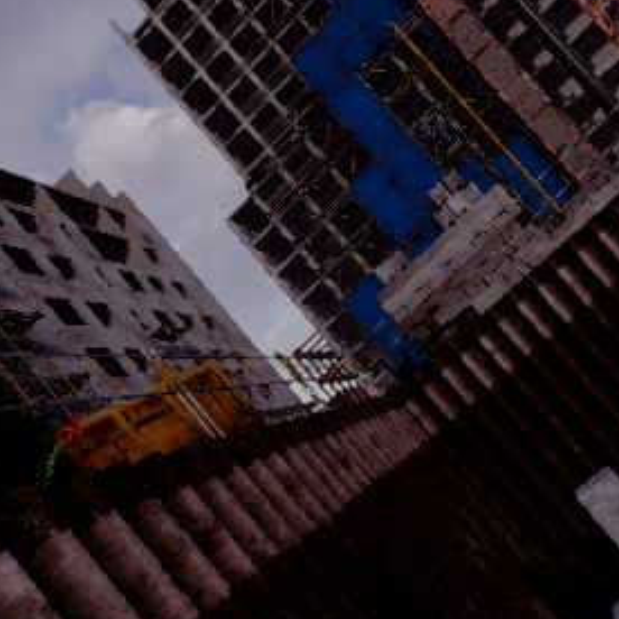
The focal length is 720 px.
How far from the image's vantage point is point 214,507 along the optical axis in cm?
584

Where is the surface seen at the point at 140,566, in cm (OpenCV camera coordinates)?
(-106, 163, 443)

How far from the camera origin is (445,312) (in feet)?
58.1

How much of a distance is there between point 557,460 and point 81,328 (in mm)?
35795

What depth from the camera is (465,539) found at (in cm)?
1099

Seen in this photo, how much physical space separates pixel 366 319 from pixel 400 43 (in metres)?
27.9

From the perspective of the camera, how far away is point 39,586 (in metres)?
3.86

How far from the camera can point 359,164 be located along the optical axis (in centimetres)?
8201

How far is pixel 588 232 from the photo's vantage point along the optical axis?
13.9m

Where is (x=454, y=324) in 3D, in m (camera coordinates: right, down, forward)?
(3.50, 0.43, 17.10)

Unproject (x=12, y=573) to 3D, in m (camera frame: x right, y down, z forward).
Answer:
(-1.49, 1.35, 3.61)

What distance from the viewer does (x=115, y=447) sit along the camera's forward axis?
915 centimetres

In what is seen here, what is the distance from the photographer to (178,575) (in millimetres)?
4793

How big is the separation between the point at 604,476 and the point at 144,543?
6.74 meters

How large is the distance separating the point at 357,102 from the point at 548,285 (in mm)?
65327

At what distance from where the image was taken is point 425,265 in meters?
18.0
